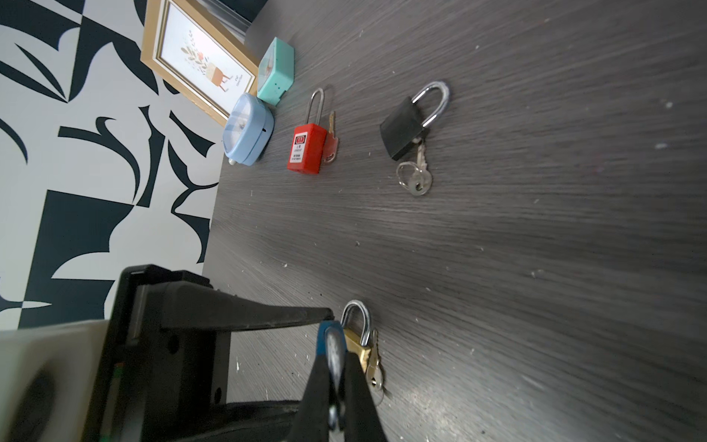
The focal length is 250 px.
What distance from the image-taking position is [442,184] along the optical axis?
0.160 metres

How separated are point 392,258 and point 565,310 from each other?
0.092 m

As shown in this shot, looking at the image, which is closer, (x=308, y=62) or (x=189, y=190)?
(x=308, y=62)

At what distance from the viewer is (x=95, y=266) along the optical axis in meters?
0.510

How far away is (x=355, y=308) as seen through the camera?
0.648 ft

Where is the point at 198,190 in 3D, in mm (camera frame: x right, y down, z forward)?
(-403, -74, 629)

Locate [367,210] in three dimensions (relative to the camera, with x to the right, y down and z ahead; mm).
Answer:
(11, -8, 205)

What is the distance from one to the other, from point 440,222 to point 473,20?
0.120 meters

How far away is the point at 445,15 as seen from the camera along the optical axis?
179 millimetres

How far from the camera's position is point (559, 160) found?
0.121m

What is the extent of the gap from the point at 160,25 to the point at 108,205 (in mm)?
373

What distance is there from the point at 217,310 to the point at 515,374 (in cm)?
14.1

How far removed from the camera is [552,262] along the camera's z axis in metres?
0.117

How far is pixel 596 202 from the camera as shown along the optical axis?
110 mm

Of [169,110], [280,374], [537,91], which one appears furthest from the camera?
[169,110]

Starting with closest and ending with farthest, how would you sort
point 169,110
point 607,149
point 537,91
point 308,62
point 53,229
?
point 607,149
point 537,91
point 308,62
point 53,229
point 169,110

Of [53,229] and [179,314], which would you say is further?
[53,229]

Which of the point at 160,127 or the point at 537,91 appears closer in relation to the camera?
the point at 537,91

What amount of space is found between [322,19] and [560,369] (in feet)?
1.253

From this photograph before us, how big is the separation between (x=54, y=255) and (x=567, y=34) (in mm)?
800

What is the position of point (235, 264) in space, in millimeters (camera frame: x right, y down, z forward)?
(-202, 70, 416)

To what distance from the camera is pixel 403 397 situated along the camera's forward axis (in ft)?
0.515

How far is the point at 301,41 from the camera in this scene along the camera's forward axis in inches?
13.83
